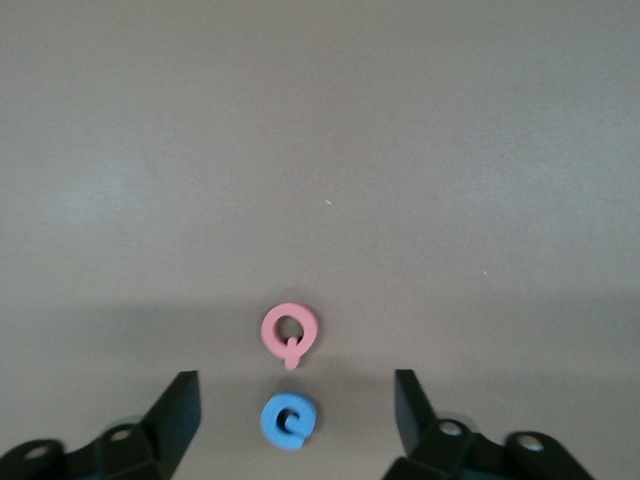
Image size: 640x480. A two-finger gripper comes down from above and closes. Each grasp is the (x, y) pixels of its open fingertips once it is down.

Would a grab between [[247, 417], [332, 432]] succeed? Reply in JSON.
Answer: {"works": true}

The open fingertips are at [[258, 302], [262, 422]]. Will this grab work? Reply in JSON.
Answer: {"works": false, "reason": "finger_hits_object"}

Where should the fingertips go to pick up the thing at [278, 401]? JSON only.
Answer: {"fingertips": [[250, 396], [329, 435]]}

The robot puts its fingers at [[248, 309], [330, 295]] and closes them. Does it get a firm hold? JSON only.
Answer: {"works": false, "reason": "slips"}

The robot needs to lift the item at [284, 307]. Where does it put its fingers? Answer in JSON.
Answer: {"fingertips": [[257, 299], [323, 363]]}

